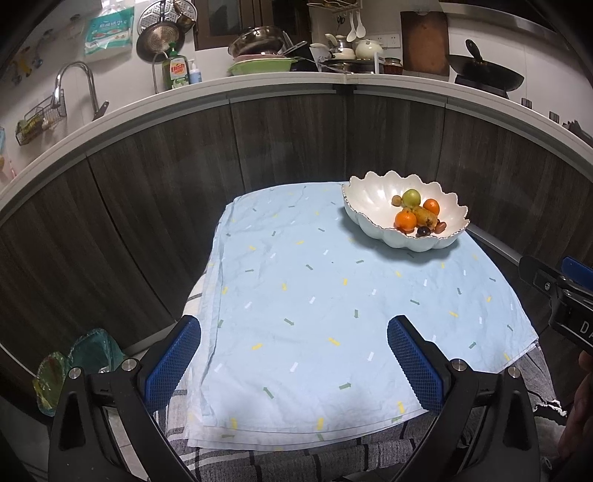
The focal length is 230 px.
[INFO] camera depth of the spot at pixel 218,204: 641 mm
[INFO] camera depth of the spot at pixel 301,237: 449 mm
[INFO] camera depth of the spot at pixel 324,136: 738 mm
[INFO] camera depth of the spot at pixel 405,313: 293 mm
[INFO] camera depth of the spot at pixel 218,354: 266 mm
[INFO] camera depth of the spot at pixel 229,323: 305 mm
